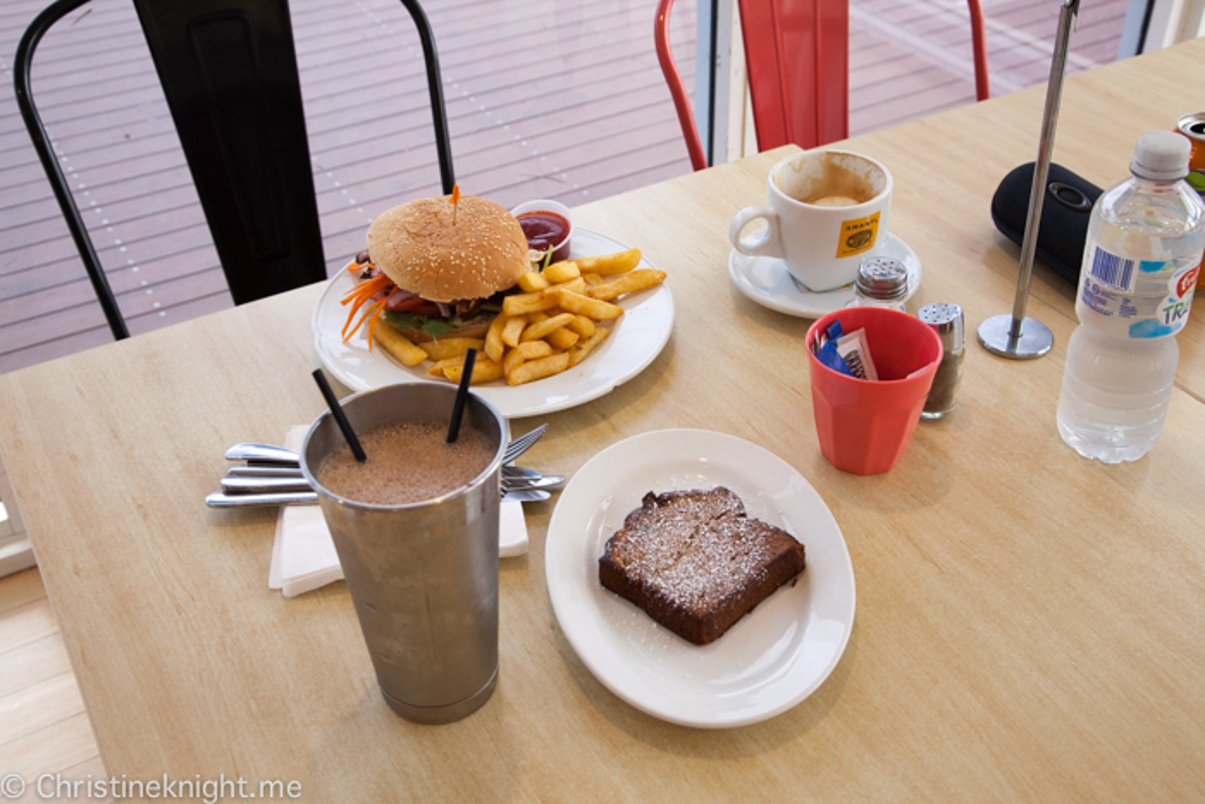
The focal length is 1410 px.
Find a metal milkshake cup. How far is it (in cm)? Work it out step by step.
Location: (419, 562)
Edges: (391, 386), (446, 720)
Size in pixels = √((446 - 391)² + (720 - 386)²) = 338 px
Real size ≈ 17.0 cm
Depth = focal length × real size / size in pixels = 1410 × 17.0 / 338 = 70.9 cm
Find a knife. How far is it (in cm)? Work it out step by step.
Location: (312, 500)
Edges: (205, 500), (549, 496)
Size in pixels = √((549 - 205)² + (500 - 496)²) = 344 px
Real size ≈ 21.4 cm
Depth = focal length × real size / size in pixels = 1410 × 21.4 / 344 = 87.7 cm
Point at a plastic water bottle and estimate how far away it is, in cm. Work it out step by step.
Location: (1131, 303)
Edges: (1100, 458), (1166, 131)
Size in pixels = √((1166 - 1100)² + (458 - 131)²) = 334 px
Real size ≈ 20.8 cm
Depth = focal length × real size / size in pixels = 1410 × 20.8 / 334 = 87.8 cm
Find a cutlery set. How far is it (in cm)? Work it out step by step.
Location: (291, 484)
Edges: (205, 498), (563, 477)
Size in pixels = √((563 - 205)² + (498 - 477)²) = 359 px
Real size ≈ 22.7 cm
Depth = focal length × real size / size in pixels = 1410 × 22.7 / 359 = 89.2 cm
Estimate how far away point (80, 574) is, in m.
0.855
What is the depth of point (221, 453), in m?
0.938
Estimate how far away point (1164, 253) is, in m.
0.860
